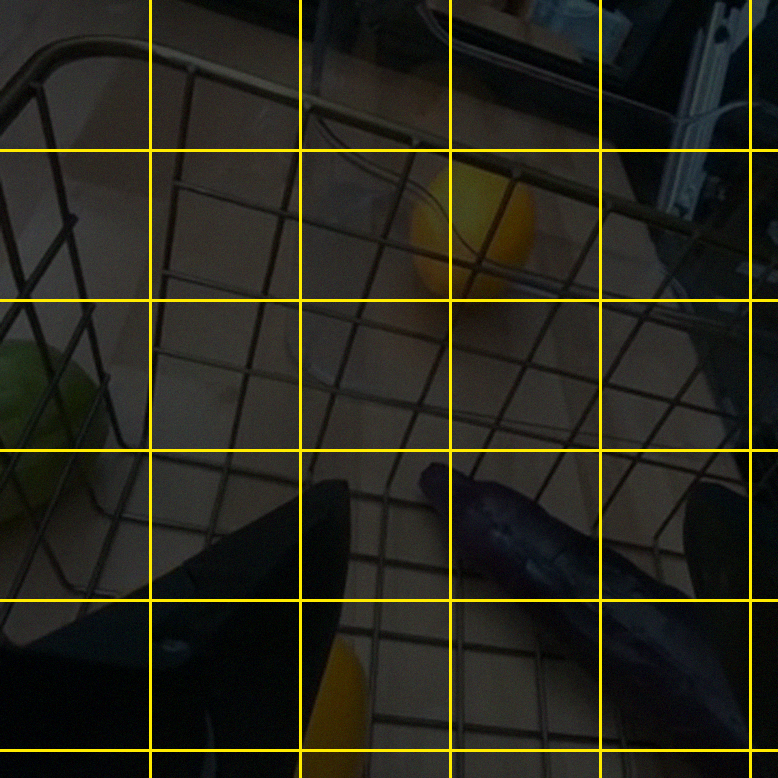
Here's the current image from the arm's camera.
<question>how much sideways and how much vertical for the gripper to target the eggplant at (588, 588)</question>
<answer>Right 34 millimeters, down 83 millimeters.</answer>
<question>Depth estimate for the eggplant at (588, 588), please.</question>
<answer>231 millimeters.</answer>
